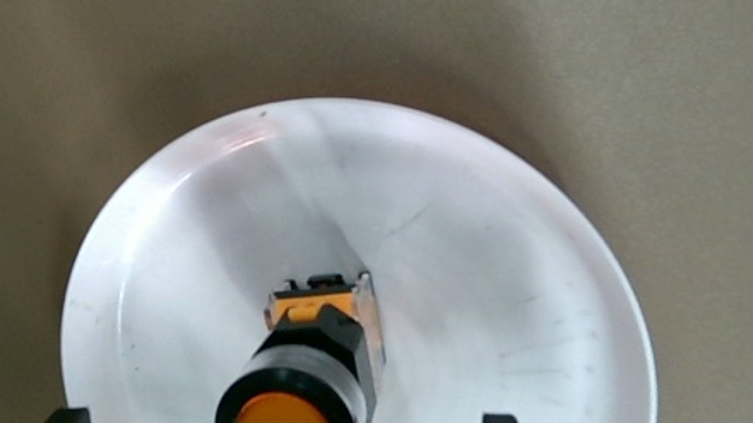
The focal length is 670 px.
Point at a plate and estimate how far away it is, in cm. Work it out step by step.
Pixel: (509, 305)
Edges: (62, 347), (649, 347)
Size in the image = 649 − 62 = 587 px
True size ≈ 18.3 cm
Distance from the camera = focal length × true size / size in the image = 670 × 18.3 / 587 = 20.9 cm
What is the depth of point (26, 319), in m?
0.242
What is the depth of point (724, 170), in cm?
18.7
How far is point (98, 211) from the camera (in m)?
0.226
